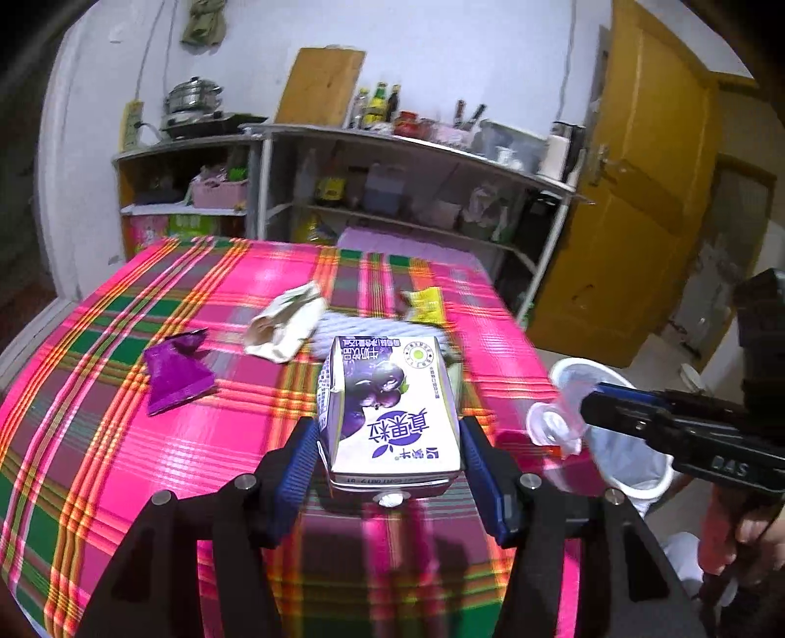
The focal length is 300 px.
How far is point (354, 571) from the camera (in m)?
0.129
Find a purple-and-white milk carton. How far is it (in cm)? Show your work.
Location: (390, 408)
Endpoints: (317, 415), (456, 415)
Span in the image = 456 - 317 = 139 px
Physical span ~ 5.7 cm
Distance = focal length * physical span / span in the image = 300 * 5.7 / 139 = 12.3 cm
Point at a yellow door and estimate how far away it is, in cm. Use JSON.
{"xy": [633, 221], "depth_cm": 90.5}
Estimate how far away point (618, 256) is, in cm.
101.4
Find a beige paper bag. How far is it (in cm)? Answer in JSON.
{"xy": [287, 327], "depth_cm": 26.3}
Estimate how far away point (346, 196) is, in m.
1.161
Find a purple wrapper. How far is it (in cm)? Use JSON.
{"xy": [174, 373], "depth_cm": 18.2}
